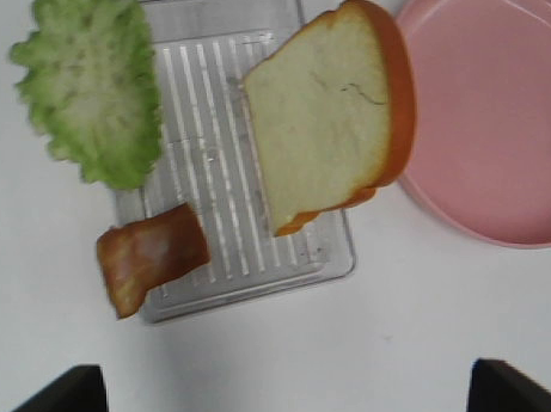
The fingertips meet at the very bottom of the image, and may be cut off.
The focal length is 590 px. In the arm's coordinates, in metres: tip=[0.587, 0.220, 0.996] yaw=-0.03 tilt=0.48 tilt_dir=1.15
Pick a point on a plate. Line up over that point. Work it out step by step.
Plate: at (531, 77)
Going straight down, the gripper lands at: (197, 327)
Gap right in the picture ≈ 0.241 m
Gap up in the picture ≈ 0.187 m
Picture right, in the arm's axes = (cos(yaw), sin(yaw)) = (cos(-0.03), sin(-0.03)) = (1.000, -0.030)
Picture up, in the arm's axes = (-sin(yaw), cos(yaw)) = (0.030, 1.000)
Move = gap right × picture right + gap up × picture up = 0.241 × (1.000, -0.030) + 0.187 × (0.030, 1.000) = (0.247, 0.180) m
New position = tip + move = (0.587, 0.220) + (0.247, 0.180) = (0.834, 0.400) m
Length of the move = √(0.247² + 0.180²) = 0.306 m
Lined up already (within 0.02 m)? 0.306 ≥ 0.02, so no
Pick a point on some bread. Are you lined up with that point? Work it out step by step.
Bread: at (331, 98)
Going straight down, the gripper lands at: (197, 327)
Gap right in the picture ≈ 0.061 m
Gap up in the picture ≈ 0.128 m
Picture right, in the arm's axes = (cos(yaw), sin(yaw)) = (cos(-0.03), sin(-0.03)) = (1.000, -0.030)
Picture up, in the arm's axes = (-sin(yaw), cos(yaw)) = (0.030, 1.000)
Move = gap right × picture right + gap up × picture up = 0.061 × (1.000, -0.030) + 0.128 × (0.030, 1.000) = (0.065, 0.126) m
New position = tip + move = (0.587, 0.220) + (0.065, 0.126) = (0.652, 0.346) m
Length of the move = √(0.065² + 0.126²) = 0.142 m
Lined up (within 0.02 m)? 0.142 ≥ 0.02, so no
